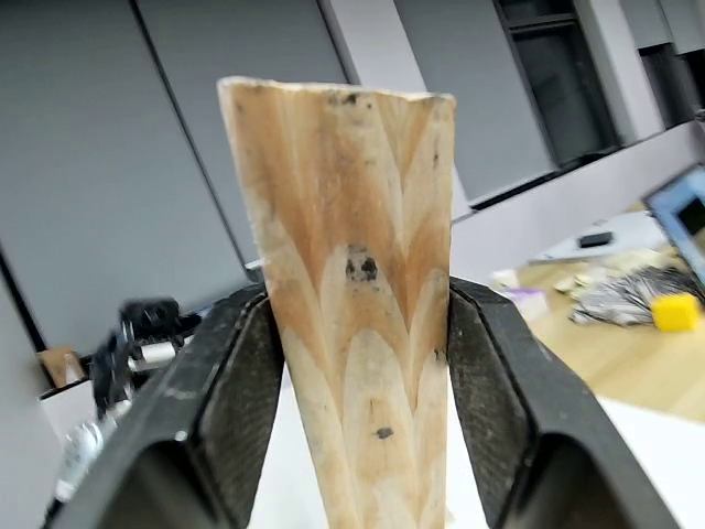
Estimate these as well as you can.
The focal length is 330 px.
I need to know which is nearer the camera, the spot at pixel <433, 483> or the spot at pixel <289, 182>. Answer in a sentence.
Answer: In this photo, of the spot at pixel <433, 483> and the spot at pixel <289, 182>, the one closer to the camera is the spot at pixel <289, 182>.
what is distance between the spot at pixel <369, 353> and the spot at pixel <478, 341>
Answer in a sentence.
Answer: Between the spot at pixel <369, 353> and the spot at pixel <478, 341>, the distance is 2.4 cm.
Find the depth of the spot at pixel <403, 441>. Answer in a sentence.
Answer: In camera coordinates, the spot at pixel <403, 441> has a depth of 8.7 cm.
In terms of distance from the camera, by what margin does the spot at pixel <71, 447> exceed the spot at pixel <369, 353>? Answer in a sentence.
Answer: The difference in camera distance, the spot at pixel <71, 447> minus the spot at pixel <369, 353>, is 21.3 cm.
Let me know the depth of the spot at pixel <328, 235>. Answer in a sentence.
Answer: The depth of the spot at pixel <328, 235> is 6.6 cm.
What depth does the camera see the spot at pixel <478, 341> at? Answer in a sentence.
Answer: From the lens, the spot at pixel <478, 341> is about 6.8 cm away.
